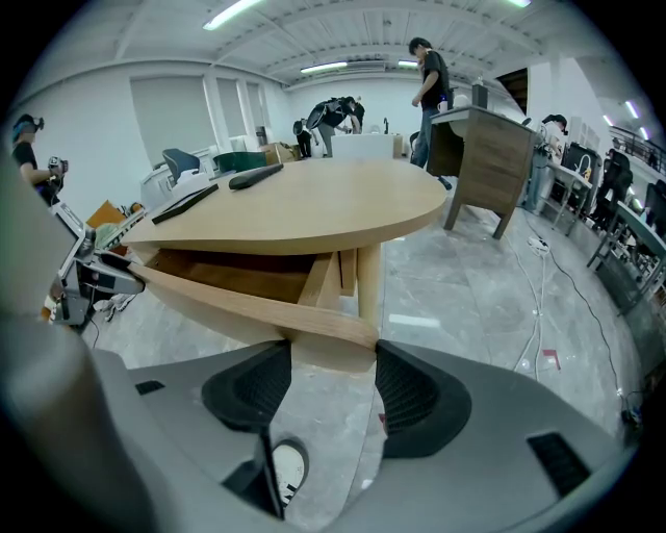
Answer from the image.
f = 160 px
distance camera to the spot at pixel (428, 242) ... 815 millimetres
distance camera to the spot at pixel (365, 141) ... 1470 millimetres
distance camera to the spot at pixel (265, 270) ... 207 millimetres
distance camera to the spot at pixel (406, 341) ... 445 millimetres
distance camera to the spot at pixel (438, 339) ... 430 millimetres
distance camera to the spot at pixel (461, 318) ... 466 millimetres
